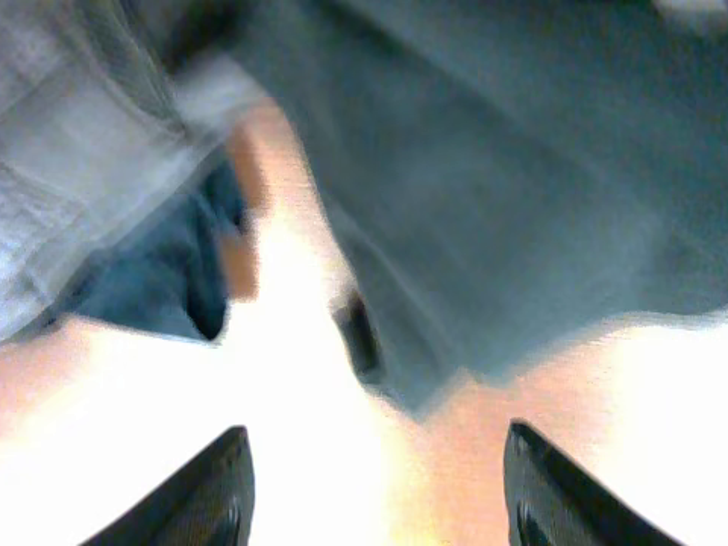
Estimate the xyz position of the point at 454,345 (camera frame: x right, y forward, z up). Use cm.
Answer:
(3.3, 18.1, -2.7)

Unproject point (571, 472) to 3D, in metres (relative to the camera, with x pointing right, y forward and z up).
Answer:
(0.030, 0.070, -0.029)

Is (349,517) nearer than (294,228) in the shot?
No

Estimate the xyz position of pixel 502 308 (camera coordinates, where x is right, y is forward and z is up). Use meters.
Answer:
(0.048, 0.167, -0.012)

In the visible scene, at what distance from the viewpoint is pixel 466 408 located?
0.215 m

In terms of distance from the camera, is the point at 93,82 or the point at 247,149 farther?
the point at 247,149

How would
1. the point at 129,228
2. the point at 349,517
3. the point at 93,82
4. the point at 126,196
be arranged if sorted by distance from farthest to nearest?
1. the point at 349,517
2. the point at 129,228
3. the point at 126,196
4. the point at 93,82

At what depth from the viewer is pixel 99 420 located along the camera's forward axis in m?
0.295

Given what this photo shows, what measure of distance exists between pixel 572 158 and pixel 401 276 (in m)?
0.068

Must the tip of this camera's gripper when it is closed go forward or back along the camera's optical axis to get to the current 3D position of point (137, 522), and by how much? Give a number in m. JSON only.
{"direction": "back", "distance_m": 0.034}

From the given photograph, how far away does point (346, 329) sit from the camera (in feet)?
0.692

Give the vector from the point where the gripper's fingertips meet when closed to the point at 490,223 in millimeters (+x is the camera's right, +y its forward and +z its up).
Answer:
(38, 61, 50)

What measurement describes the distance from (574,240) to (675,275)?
0.117 ft

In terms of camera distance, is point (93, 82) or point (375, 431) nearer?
point (93, 82)

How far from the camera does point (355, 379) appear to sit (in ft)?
0.737

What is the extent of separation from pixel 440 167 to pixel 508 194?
2.3 centimetres

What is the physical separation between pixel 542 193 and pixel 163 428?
242 millimetres

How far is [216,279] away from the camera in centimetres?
20.3

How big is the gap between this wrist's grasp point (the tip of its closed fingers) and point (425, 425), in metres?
0.138

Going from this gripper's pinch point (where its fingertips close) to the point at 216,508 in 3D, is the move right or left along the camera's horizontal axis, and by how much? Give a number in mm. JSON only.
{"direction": "left", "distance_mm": 25}

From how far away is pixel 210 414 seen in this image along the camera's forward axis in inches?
10.40

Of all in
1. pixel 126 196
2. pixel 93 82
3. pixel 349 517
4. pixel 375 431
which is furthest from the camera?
pixel 349 517

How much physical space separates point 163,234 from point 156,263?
0.048 feet

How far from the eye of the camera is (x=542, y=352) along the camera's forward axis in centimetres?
18.2

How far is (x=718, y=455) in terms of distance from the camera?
0.625 feet

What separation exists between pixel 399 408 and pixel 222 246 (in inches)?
4.17

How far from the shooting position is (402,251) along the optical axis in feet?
0.556
